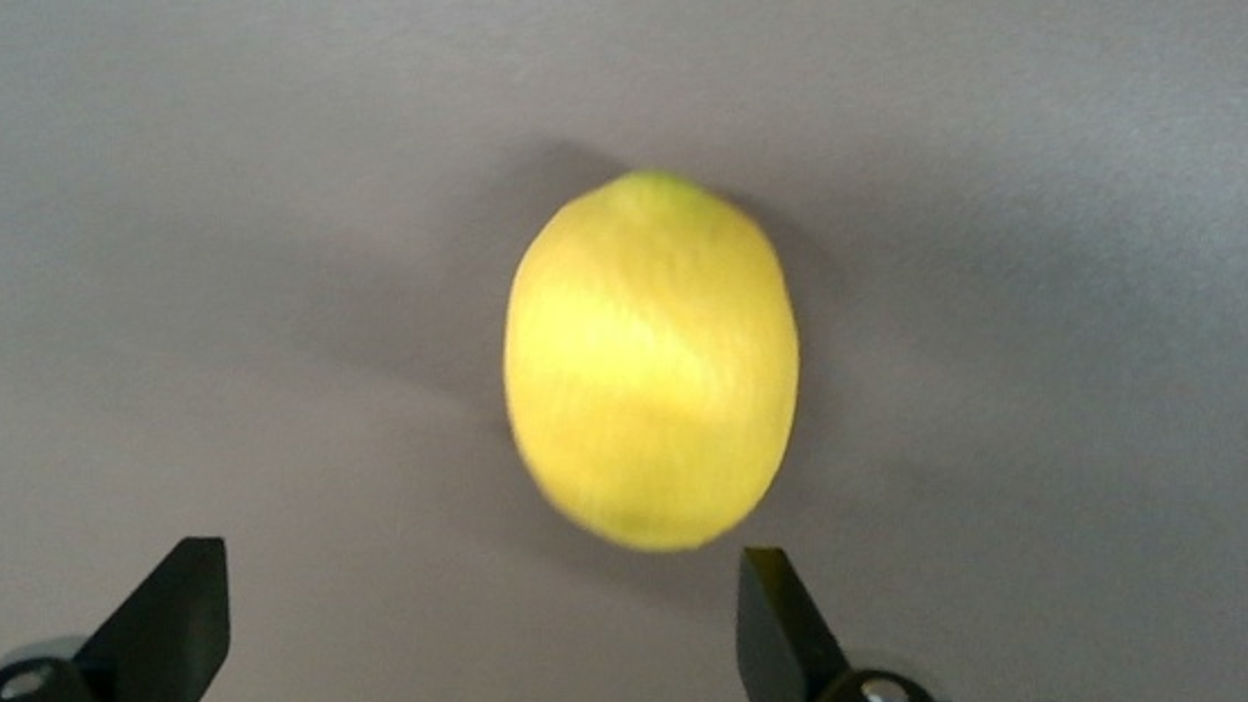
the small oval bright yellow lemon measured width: 0.058 meters
